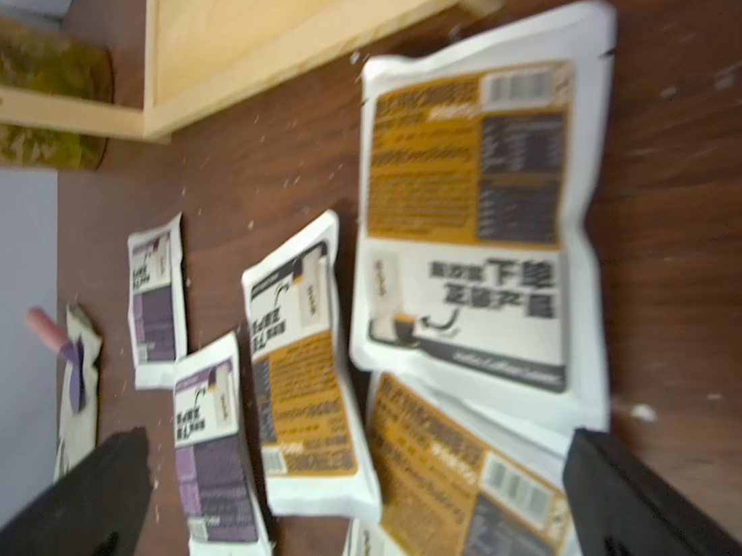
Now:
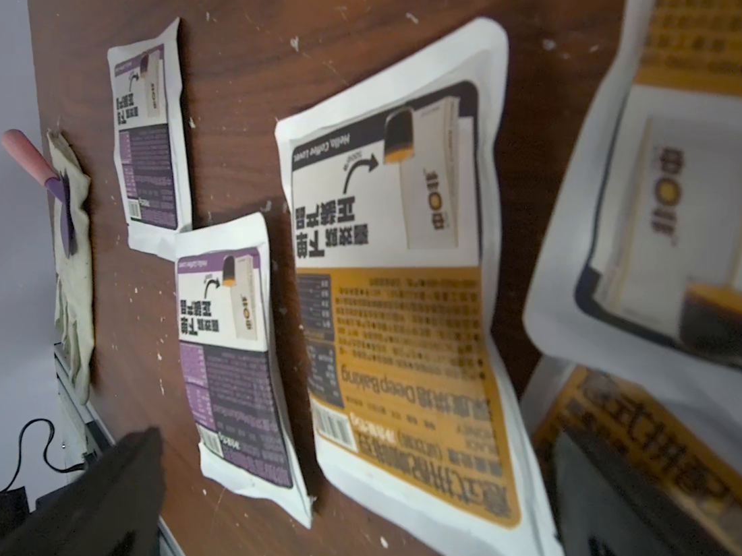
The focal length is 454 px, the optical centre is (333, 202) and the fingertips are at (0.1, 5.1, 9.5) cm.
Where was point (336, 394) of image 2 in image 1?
[273, 434]
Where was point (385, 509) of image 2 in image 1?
[304, 509]
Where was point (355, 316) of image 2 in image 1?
[280, 376]
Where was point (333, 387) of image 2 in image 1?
[271, 429]
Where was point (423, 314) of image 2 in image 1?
[308, 361]
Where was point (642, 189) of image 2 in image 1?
[374, 279]
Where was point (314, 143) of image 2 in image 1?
[262, 281]
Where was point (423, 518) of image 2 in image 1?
[321, 501]
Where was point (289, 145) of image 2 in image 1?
[249, 285]
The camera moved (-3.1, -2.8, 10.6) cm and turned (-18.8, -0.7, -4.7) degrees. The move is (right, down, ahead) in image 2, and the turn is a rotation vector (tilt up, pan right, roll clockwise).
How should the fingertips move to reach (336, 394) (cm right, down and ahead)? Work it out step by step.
In image 1: (273, 434)
Lens distortion: small
Corrected for the turn = (273, 434) rotated by (18.8, 0.7, 4.7) degrees = (273, 263)
Disparity in y = 263 − 394 = -131 px
Pixels from centre = 263 − 202 = 61 px
Depth = (focal length × move down − pixels from centre × move ahead) / disparity = (454 × (-2.8) − 61 × 10.6) / (-131) = (-1271.2 − 646.6) / (-131) = -1917.8 / (-131) = 14.6 cm
Right of the camera ≈ 0.1 cm
Down from the camera ≈ 5.8 cm
From the fingertips = (right, down, depth) − fingertips = (0.1, 5.8, 14.6) − (0.1, 5.1, 9.5) = (0.0, 0.7, 5.1) cm
Between the fingers? no
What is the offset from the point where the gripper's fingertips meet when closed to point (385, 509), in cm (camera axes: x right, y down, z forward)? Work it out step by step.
In image 1: (304, 509)
Lens distortion: small
Corrected for the turn = (304, 509) rotated by (18.8, 0.7, 4.7) degrees = (297, 323)
Disparity in y = 323 − 509 = -186 px
Pixels from centre = 323 − 202 = 121 px
Depth = (focal length × move down − pixels from centre × move ahead) / disparity = (454 × (-2.8) − 121 × 10.6) / (-186) = (-1271.2 − 1282.6) / (-186) = -2553.8 / (-186) = 13.7 cm
Right of the camera ≈ 1.5 cm
Down from the camera ≈ 8.7 cm
From the fingertips = (right, down, depth) − fingertips = (1.5, 8.7, 13.7) − (0.1, 5.1, 9.5) = (1.4, 3.6, 4.2) cm
Between the fingers? no
